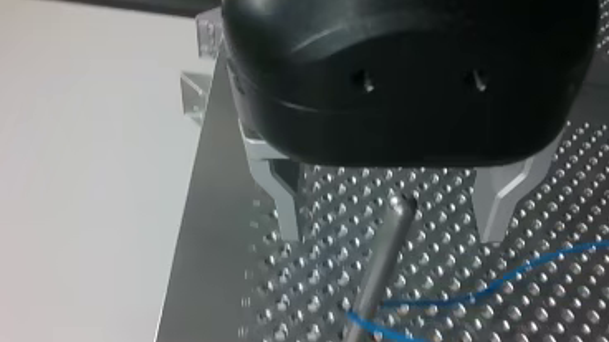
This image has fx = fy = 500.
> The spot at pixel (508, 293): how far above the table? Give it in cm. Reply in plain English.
The spot at pixel (508, 293) is 0.0 cm above the table.
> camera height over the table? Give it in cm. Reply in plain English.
The camera is 29.8 cm above the table.
